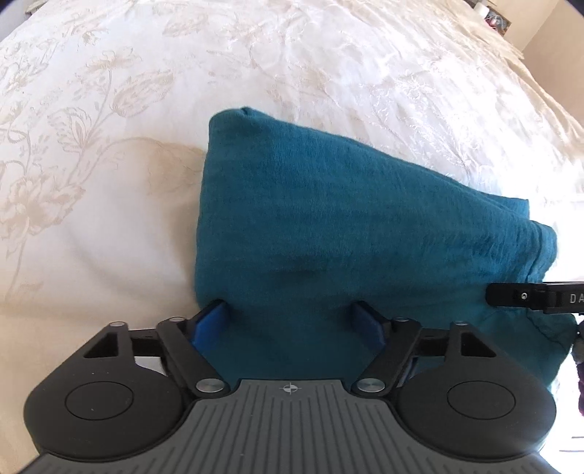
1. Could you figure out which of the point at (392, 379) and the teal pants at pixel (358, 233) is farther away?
The teal pants at pixel (358, 233).
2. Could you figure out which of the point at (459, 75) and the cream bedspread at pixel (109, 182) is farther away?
The point at (459, 75).
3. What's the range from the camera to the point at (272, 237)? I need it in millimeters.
Approximately 127 millimeters.
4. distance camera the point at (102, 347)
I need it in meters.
Approximately 0.074 meters.
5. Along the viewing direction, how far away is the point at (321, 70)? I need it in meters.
Approximately 0.222 meters.
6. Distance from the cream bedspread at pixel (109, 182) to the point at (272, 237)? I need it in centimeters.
Approximately 12.3 centimeters.
